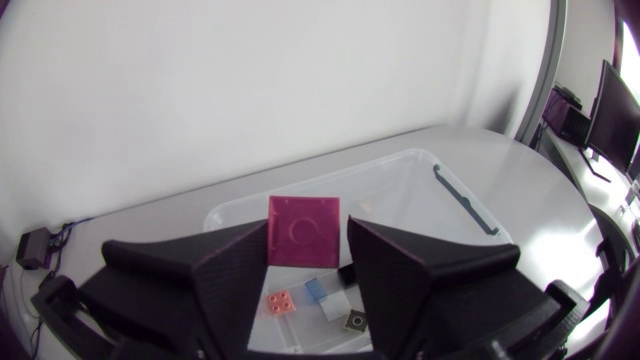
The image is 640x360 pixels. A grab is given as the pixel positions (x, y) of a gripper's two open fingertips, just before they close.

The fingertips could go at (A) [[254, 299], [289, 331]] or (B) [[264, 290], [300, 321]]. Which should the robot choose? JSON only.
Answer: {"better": "B", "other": "slips"}

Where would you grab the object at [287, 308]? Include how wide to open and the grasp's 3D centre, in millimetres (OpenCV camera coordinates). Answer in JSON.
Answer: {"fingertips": [[264, 309], [299, 300]], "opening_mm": 54, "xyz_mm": [-42, 208, 284]}

